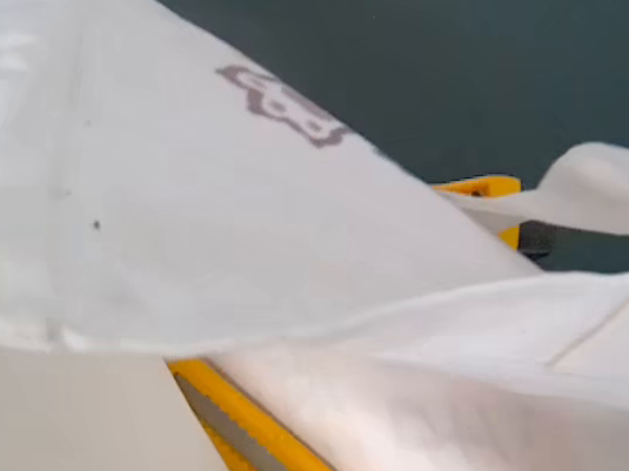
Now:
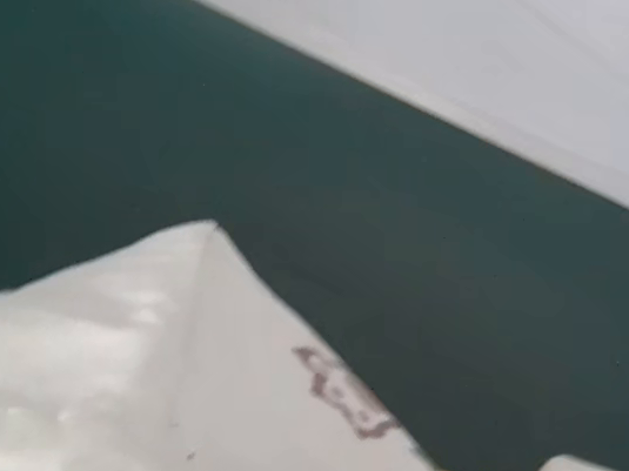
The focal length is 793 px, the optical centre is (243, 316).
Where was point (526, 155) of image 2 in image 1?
out of view
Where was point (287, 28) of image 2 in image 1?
out of view
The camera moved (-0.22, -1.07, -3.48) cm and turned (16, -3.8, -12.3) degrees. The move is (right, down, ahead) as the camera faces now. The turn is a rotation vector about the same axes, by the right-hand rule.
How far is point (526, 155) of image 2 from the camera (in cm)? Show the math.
In image 1: out of view, so can't triangulate
Estimated depth ≈ 54.7 cm
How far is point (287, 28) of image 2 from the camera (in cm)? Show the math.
In image 1: out of view, so can't triangulate
Estimated depth ≈ 57.6 cm
